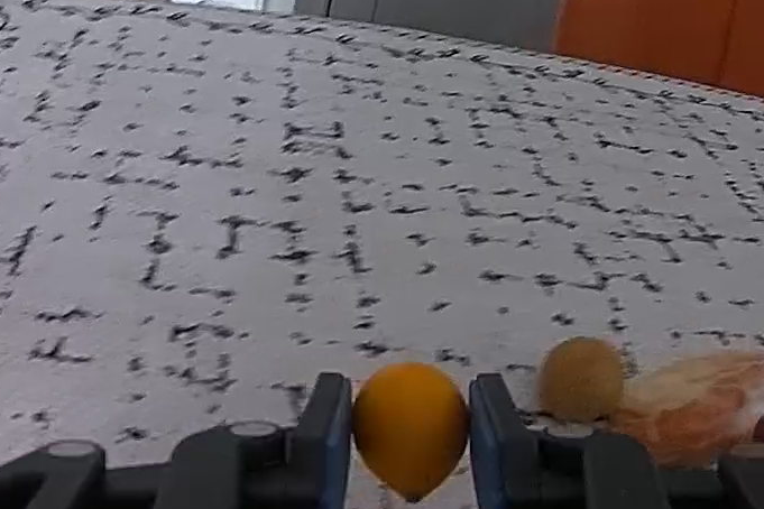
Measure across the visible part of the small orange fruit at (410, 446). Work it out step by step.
Real size ≈ 2.3 cm
Endpoints: (410, 362), (410, 501)
Size in the image = 501 − 362 = 139 px
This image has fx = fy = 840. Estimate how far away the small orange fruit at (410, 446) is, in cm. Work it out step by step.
Distance from the camera = focal length × real size ÷ size in the image = 840 × 2.3 ÷ 139 = 13.9 cm
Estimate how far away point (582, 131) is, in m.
0.414
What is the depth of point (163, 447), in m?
0.195
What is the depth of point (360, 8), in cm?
169.9
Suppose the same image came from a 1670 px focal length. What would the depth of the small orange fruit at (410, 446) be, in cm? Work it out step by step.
Distance from the camera = focal length × real size ÷ size in the image = 1670 × 2.3 ÷ 139 = 27.6 cm
